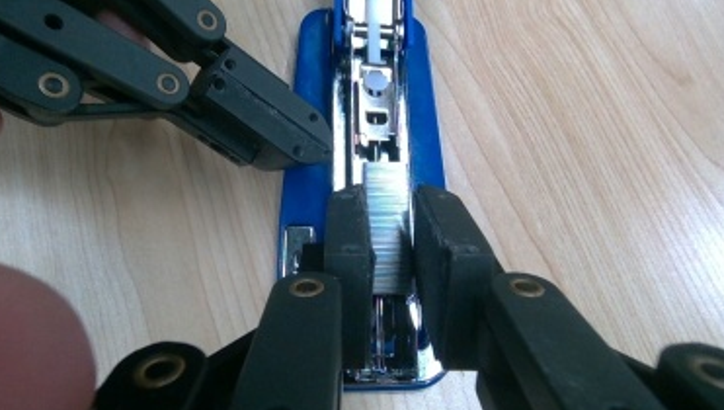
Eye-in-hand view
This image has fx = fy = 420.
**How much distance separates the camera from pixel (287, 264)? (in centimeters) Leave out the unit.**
12.5

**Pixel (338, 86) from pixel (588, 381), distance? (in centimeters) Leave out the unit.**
11.0

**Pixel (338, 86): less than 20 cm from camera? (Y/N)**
Y

